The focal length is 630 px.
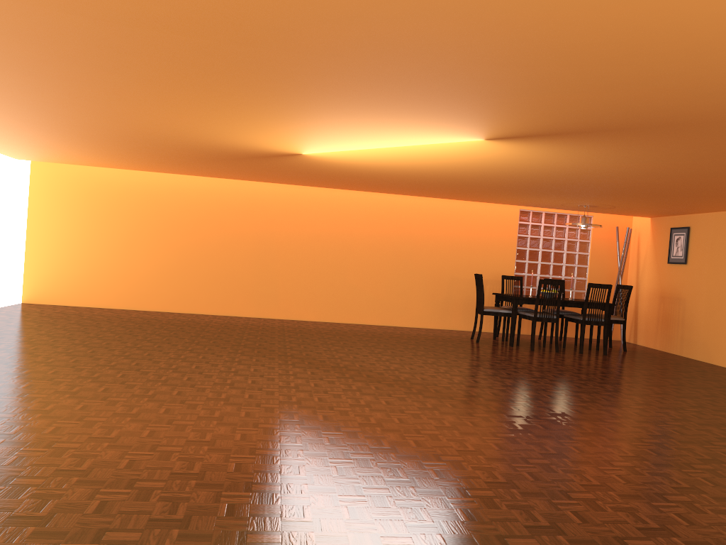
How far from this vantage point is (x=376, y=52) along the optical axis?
8.32ft

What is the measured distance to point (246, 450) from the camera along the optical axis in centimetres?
278

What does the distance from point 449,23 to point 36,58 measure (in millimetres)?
2044

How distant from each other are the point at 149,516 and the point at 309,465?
2.52 ft

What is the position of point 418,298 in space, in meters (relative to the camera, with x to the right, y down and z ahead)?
(0.75, 0.35, 8.47)

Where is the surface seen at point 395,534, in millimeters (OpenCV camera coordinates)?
(107, 850, 2047)

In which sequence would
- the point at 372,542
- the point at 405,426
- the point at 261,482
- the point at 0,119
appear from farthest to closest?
the point at 0,119 → the point at 405,426 → the point at 261,482 → the point at 372,542

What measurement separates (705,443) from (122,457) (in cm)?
305

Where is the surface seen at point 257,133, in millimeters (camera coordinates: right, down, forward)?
(-751, -994, 4486)

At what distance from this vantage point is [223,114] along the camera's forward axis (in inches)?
155

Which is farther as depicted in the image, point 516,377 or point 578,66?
point 516,377

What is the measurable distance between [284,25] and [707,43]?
148cm

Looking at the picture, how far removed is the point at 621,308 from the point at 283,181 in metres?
4.38

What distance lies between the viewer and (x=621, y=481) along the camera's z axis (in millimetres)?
2749

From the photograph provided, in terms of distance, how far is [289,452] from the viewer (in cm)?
280

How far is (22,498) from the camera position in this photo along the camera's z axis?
210cm

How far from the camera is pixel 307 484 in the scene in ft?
7.96

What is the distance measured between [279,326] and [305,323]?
52cm

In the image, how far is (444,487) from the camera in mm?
2510

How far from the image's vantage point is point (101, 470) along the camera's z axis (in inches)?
94.8

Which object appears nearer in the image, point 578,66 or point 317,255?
point 578,66

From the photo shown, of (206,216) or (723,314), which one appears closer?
(723,314)

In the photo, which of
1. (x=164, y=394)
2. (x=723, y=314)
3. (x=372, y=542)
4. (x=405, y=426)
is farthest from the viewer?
(x=723, y=314)
